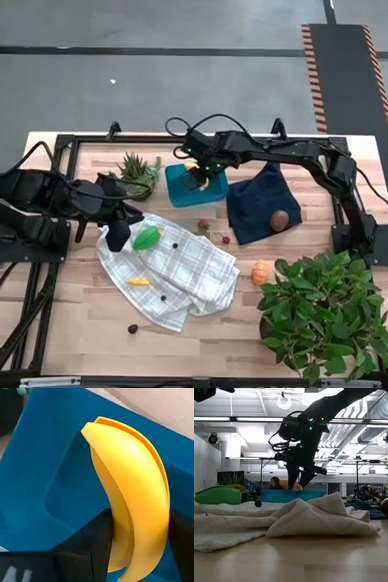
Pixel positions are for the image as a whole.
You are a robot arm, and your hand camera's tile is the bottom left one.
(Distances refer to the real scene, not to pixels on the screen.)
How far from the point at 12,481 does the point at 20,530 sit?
0.136 feet

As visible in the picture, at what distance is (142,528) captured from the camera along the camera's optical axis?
85 millimetres

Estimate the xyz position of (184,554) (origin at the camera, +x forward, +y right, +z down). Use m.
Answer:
(0.073, 0.039, 0.032)

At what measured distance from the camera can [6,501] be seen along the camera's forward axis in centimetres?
15.6

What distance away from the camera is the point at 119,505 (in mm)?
87

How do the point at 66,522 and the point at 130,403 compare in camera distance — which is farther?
the point at 66,522

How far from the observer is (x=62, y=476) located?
0.198 meters

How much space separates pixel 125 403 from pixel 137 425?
2.61 inches

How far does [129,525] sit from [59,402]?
4.59 inches

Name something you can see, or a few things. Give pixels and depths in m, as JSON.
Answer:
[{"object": "curved yellow plastic banana", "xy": [132, 490], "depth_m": 0.080}]

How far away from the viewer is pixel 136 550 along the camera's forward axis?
0.300 ft

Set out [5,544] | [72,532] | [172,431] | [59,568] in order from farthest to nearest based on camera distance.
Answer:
[72,532], [5,544], [172,431], [59,568]

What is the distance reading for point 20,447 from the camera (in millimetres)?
144

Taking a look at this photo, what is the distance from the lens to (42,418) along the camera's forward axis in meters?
0.148

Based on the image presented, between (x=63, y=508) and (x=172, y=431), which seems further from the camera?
(x=63, y=508)

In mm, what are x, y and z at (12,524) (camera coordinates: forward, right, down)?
(158, -69, 33)

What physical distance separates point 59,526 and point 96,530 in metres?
0.131

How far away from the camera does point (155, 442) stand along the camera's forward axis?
0.140m
